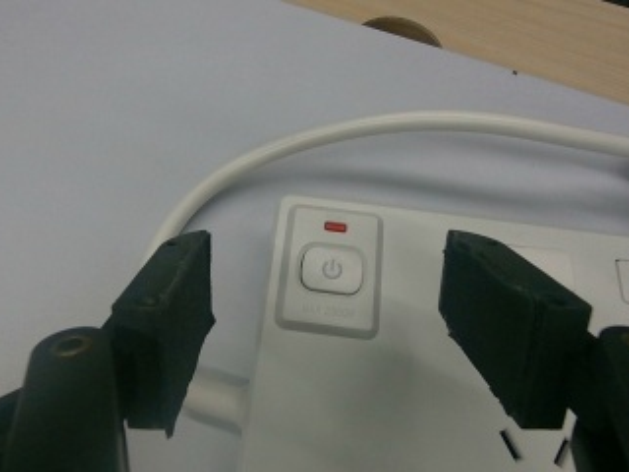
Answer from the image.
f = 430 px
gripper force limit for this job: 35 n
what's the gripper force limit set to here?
the gripper force limit is 35 n.
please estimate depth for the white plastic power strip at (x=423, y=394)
About 117 millimetres
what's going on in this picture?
a gripper's two dark jaws are open over a pale surface where a white power strip with a switch and a white cord are lying.
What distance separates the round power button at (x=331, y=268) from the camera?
About 126 millimetres
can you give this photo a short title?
robot gripper reaching over a white power strip.
